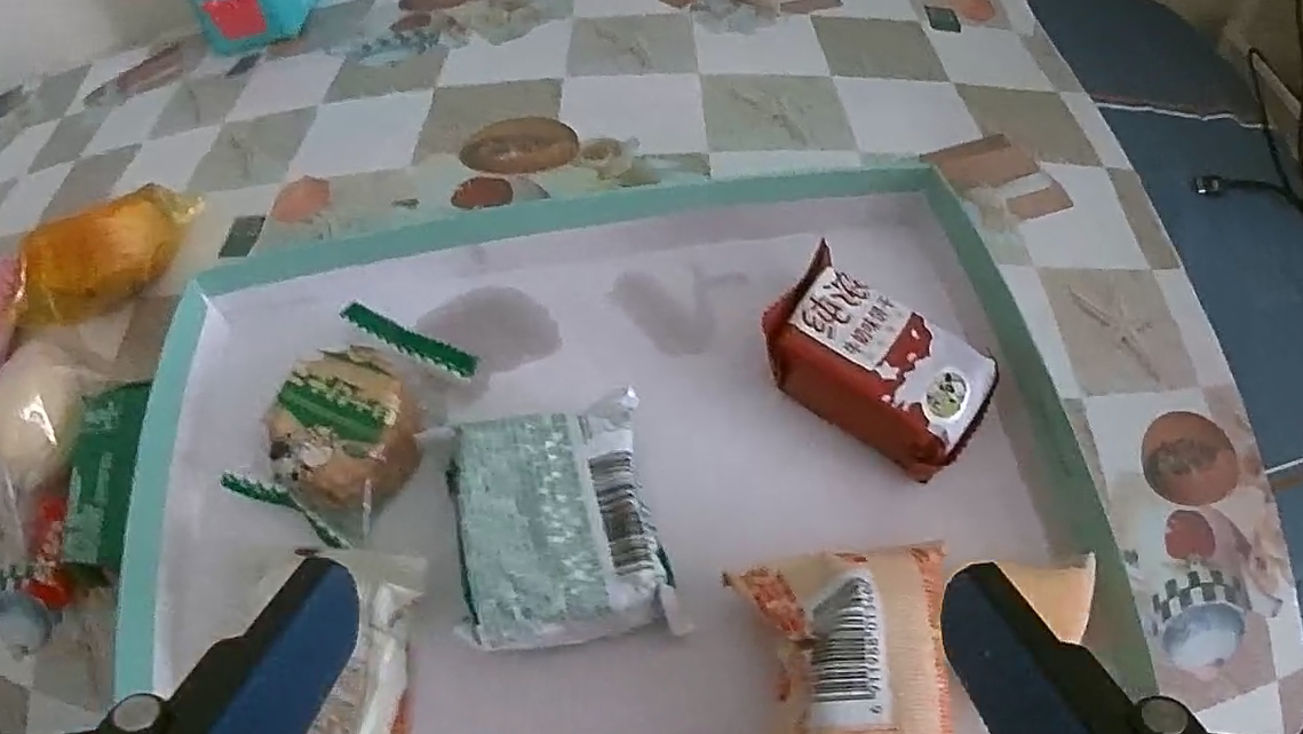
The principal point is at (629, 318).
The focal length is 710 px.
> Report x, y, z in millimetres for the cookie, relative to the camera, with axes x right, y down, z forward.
[-92, 21, 200]
